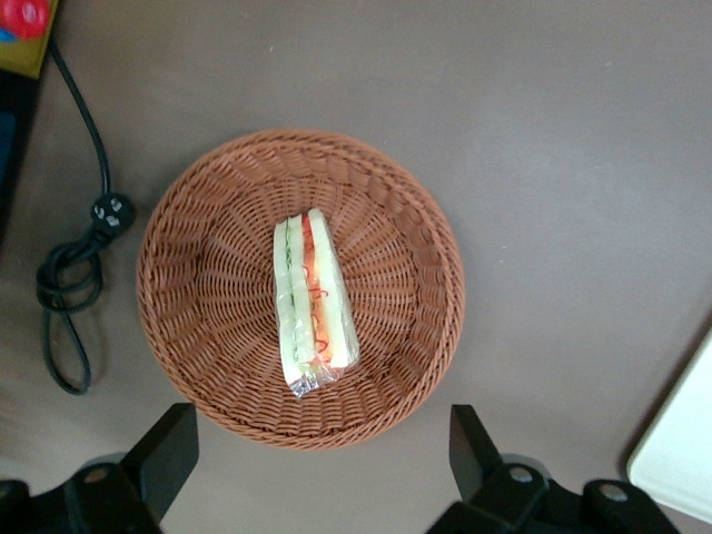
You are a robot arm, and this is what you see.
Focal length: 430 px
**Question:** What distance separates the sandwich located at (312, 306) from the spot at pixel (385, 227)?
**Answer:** 11.2 centimetres

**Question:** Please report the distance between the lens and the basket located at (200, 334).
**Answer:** 43.2 centimetres

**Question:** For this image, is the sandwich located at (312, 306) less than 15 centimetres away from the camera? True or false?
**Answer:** False

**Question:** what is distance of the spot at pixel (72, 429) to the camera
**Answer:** 48.4 centimetres

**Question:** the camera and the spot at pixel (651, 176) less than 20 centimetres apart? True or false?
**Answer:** False

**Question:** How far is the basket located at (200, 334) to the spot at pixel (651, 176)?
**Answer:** 45.7 centimetres

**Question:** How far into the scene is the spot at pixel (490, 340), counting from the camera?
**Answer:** 43.8 centimetres

